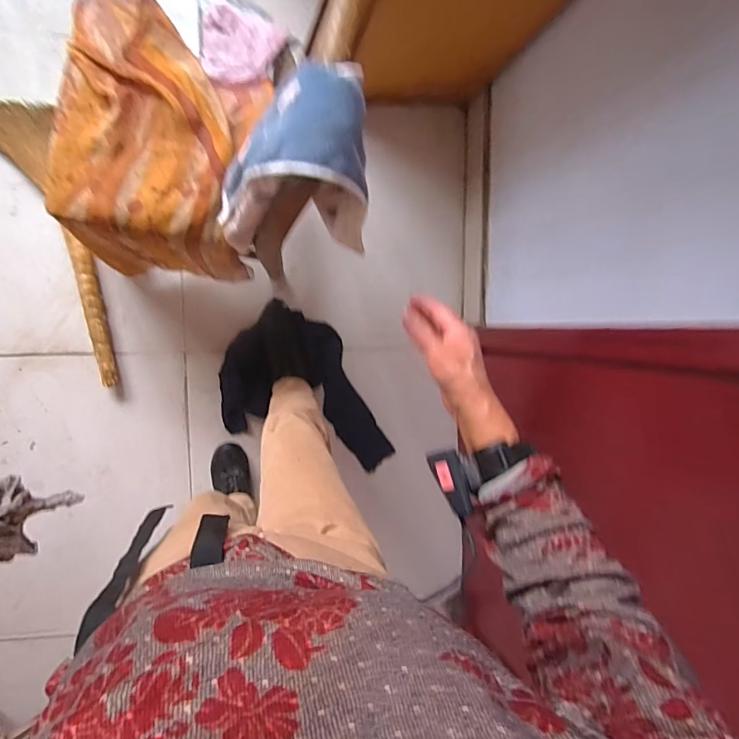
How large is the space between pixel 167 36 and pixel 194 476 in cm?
99.0

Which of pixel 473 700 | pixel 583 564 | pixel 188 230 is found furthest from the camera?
pixel 188 230

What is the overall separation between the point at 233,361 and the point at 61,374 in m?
0.449

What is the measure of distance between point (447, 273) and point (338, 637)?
1248mm

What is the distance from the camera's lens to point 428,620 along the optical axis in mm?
294

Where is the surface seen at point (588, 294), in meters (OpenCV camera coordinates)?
(0.476, -0.165, 1.158)

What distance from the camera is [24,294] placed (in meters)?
1.077

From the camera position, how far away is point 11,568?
1.163 m

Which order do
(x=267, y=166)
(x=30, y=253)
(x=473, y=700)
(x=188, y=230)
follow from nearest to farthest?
1. (x=473, y=700)
2. (x=267, y=166)
3. (x=188, y=230)
4. (x=30, y=253)

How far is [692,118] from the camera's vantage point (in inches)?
34.45

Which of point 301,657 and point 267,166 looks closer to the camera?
point 301,657

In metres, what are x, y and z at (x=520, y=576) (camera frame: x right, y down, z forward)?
(0.127, 0.182, 0.436)

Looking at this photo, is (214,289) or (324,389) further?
(324,389)

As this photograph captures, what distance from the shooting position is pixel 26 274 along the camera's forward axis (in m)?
1.075

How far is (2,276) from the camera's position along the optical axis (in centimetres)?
106.7

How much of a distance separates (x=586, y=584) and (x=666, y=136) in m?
0.836

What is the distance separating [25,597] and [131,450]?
1.713 ft

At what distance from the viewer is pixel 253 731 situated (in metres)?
0.208

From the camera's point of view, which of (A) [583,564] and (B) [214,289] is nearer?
(A) [583,564]

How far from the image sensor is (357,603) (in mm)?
292

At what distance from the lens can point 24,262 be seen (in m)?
1.074

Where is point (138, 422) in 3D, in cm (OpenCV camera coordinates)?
(-63.1, 14.5, 120.2)

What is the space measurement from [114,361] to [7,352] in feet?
0.861
